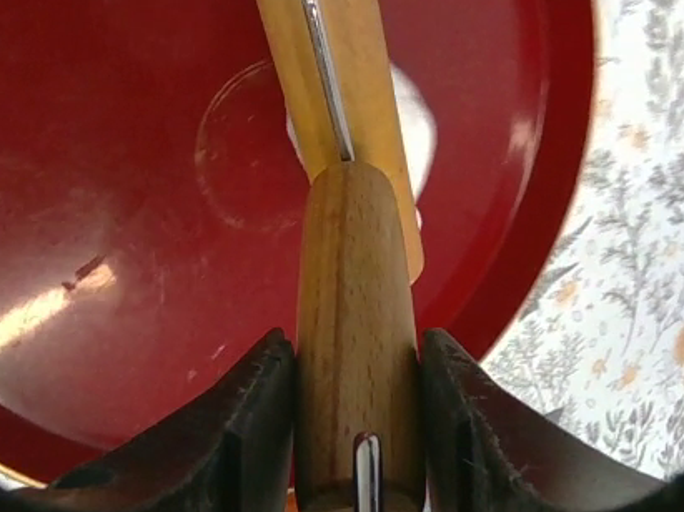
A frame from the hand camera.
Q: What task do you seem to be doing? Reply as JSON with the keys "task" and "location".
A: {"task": "picking up or placing a wooden-handled object", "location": "over a red dish"}
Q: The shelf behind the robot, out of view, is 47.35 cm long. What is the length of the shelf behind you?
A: The shelf is 47.35 cm long.
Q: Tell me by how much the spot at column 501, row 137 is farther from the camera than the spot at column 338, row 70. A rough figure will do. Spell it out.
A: Seven inches.
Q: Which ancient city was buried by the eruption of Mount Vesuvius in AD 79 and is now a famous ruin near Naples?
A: Pompeii
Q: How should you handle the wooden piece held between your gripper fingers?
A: Keep a steady, firm grip on its rounded wooden sides so it doesn't twist or slip.
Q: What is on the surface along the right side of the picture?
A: It is a white covering with a floral pattern of grey sprigs and small orange flowers.
